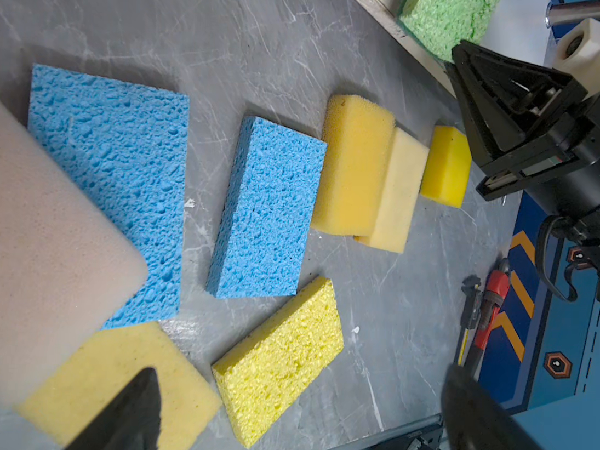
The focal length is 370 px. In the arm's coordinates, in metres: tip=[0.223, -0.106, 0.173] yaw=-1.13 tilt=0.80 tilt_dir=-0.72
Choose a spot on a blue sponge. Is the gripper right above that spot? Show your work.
Blue sponge: pixel (258, 251)
Where the gripper would land: (140, 266)
Error right in the image ≈ 0.099 m
Error up in the image ≈ -0.029 m (measured in the arm's xy plane; from this camera angle, the point appears above the landing spot)
Image right, in the arm's axes = (cos(yaw), sin(yaw)) = (cos(-1.13), sin(-1.13)) = (0.427, -0.904)
Image up, in the arm's axes = (-sin(yaw), cos(yaw)) = (0.904, 0.427)
Move = error right × image right + error up × image up = 0.099 × (0.427, -0.904) + (-0.029) × (0.904, 0.427) = (0.016, -0.102) m
Target = tip + move = (0.223, -0.106) + (0.016, -0.102) = (0.239, -0.208) m
Distance to move = √(0.016² + (-0.102)²) = 0.103 m
Lined up (within 0.02 m)? 0.103 ≥ 0.02, so no
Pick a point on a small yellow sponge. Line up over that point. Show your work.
Small yellow sponge: pixel (277, 360)
Where the gripper would land: (140, 266)
Error right in the image ≈ 0.117 m
Error up in the image ≈ -0.122 m
Image right, in the arm's axes = (cos(yaw), sin(yaw)) = (cos(-1.13), sin(-1.13)) = (0.427, -0.904)
Image up, in the arm's axes = (-sin(yaw), cos(yaw)) = (0.904, 0.427)
Move = error right × image right + error up × image up = 0.117 × (0.427, -0.904) + (-0.122) × (0.904, 0.427) = (-0.060, -0.158) m
Target = tip + move = (0.223, -0.106) + (-0.060, -0.158) = (0.163, -0.264) m
Distance to move = √((-0.060)² + (-0.158)²) = 0.169 m
Already lined up (within 0.02 m)? 0.169 ≥ 0.02, so no
